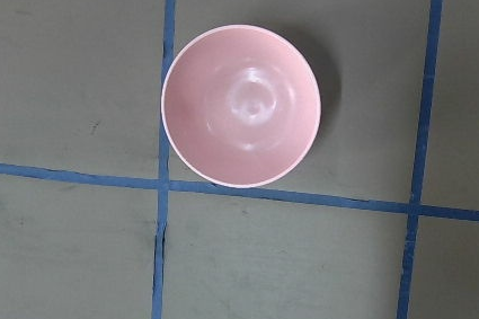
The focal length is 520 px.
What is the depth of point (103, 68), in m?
0.50
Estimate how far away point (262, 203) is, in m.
0.49
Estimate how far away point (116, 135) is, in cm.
50.3
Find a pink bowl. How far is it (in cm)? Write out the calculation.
Position in the image: (240, 96)
Edges: (240, 25), (240, 186)
Size in the image = 186 - 25 = 161 px
Physical size ≈ 13.3 cm
Distance = focal length × physical size / size in the image = 520 × 13.3 / 161 = 43.0 cm
